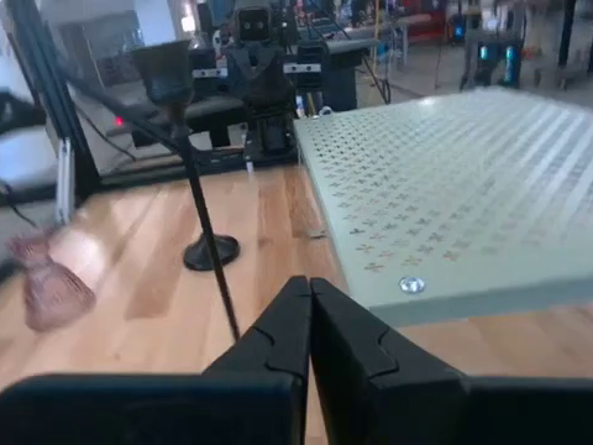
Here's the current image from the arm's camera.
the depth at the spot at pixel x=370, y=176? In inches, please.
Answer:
10.1 inches
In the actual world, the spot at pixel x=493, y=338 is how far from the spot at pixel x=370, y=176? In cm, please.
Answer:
16.2 centimetres
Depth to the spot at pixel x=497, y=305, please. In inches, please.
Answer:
5.8 inches
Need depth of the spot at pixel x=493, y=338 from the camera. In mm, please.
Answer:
308 millimetres
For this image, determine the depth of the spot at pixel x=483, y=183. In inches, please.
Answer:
8.8 inches
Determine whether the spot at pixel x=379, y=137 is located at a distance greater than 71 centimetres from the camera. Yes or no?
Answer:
no
